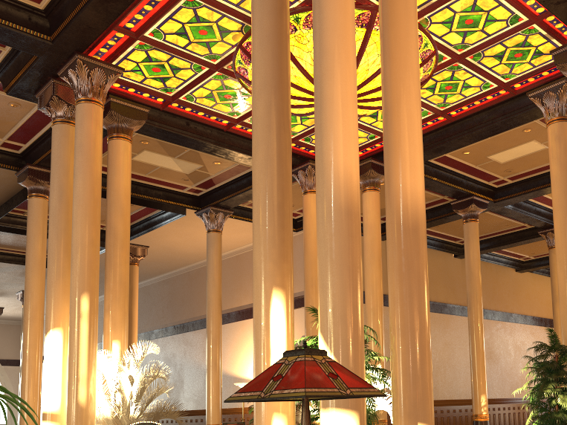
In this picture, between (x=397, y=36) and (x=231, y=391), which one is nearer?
(x=397, y=36)

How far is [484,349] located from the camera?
13.9 m

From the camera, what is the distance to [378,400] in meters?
10.9

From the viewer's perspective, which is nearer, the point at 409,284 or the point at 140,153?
the point at 409,284

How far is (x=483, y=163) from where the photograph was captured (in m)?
13.7

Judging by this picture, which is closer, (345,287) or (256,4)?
(345,287)

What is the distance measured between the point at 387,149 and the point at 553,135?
5166mm

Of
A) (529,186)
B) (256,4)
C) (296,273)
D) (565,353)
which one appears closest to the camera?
(256,4)

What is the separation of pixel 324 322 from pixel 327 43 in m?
2.22

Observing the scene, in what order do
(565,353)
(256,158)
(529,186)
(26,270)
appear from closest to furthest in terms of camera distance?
(256,158) < (565,353) < (26,270) < (529,186)

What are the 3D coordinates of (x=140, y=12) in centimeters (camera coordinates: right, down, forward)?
(-181, -245, 891)

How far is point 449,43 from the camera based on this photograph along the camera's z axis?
947 cm

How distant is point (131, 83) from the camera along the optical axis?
34.8ft

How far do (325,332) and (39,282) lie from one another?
30.0 ft

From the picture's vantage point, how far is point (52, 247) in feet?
30.8

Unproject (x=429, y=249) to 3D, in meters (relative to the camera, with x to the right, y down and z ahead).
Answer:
(4.53, 1.11, 19.82)

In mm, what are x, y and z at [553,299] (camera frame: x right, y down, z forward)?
(7397, 2313, 16936)

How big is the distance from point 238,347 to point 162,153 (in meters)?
8.49

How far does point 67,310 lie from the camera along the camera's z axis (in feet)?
30.1

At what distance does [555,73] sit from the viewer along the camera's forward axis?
1022cm

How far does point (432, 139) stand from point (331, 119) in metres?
7.43

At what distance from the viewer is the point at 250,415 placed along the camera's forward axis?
61.4 ft

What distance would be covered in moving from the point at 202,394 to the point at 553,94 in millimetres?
14996
